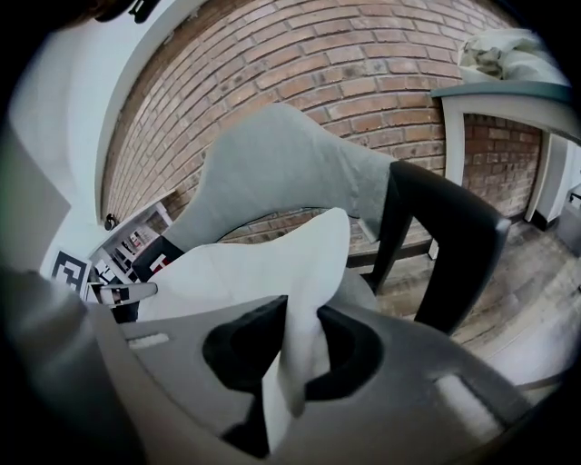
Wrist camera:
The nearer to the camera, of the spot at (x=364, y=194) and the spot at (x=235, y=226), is the spot at (x=364, y=194).
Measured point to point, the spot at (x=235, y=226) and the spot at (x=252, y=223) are 28.5 centimetres apart.
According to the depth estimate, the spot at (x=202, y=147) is 46.6 centimetres from the camera.
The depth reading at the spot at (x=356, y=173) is 16.8 centimetres.
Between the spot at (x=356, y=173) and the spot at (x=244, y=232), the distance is 65.1 centimetres.
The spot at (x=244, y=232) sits 71.3 centimetres from the camera.
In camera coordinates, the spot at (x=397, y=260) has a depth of 63.6 centimetres.
